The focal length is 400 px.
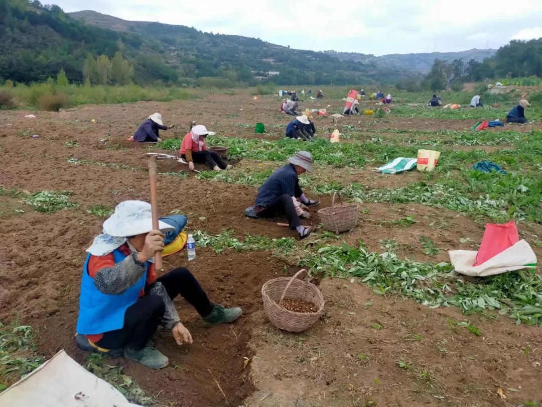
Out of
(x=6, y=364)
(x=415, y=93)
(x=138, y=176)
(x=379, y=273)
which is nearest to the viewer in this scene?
(x=6, y=364)

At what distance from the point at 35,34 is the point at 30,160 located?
52977mm

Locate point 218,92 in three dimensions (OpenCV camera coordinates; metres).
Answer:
(-5.84, -12.33, 44.19)

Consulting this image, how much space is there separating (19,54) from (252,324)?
157 feet

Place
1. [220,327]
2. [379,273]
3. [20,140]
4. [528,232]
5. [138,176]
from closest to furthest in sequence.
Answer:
[220,327], [379,273], [528,232], [138,176], [20,140]

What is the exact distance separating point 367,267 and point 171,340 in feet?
6.86

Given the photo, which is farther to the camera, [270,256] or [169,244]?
[270,256]

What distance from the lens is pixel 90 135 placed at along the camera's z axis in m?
11.8

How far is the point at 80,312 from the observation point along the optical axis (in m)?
2.71

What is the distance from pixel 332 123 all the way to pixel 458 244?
13.1 meters

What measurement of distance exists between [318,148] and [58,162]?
6105mm

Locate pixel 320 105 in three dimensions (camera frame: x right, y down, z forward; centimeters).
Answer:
(348, -680, 2761)

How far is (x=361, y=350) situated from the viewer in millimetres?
3061

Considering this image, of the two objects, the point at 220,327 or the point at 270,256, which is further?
the point at 270,256

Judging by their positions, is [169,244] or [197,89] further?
[197,89]

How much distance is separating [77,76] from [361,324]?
47026 millimetres

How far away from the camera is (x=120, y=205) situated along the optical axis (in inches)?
102

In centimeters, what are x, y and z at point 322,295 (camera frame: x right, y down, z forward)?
(49, 87, 377)

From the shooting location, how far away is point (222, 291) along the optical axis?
4.01 meters

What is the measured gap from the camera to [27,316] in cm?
332

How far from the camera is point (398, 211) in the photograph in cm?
574

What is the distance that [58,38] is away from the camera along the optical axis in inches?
2110

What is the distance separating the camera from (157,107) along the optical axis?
2416 centimetres
